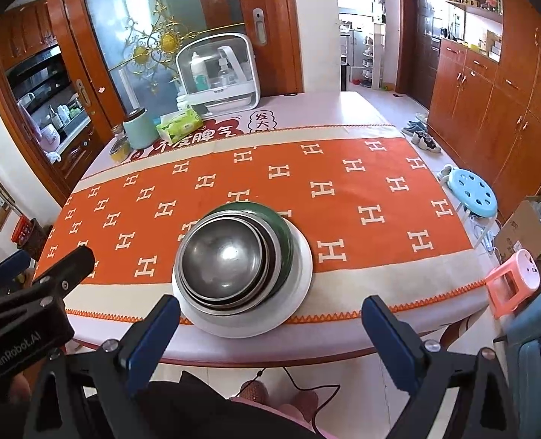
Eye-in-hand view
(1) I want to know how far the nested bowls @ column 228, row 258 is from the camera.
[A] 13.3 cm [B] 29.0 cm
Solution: B
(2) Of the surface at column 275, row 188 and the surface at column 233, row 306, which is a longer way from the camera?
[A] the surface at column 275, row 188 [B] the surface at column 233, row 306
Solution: A
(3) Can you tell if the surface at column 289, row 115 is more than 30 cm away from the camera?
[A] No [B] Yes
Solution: B
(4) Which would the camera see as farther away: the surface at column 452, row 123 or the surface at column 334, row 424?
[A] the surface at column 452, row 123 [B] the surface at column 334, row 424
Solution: A
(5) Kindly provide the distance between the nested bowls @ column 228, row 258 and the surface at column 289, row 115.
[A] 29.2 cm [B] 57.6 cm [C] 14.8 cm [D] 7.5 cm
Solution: B
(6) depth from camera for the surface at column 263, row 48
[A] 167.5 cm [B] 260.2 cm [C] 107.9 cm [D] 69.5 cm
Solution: D
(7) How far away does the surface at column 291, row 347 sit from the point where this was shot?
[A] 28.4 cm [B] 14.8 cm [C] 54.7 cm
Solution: A
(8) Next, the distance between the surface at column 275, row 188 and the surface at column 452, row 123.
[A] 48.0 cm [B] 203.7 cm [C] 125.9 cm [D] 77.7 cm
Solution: B
